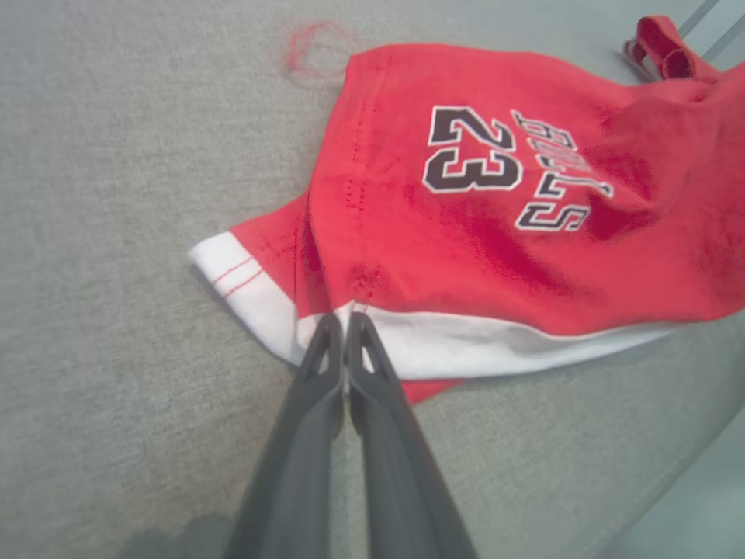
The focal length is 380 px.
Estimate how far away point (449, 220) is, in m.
0.137
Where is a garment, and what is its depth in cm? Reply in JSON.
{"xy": [547, 210], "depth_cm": 13.7}
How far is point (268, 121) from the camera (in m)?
0.159
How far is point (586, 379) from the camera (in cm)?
17.1
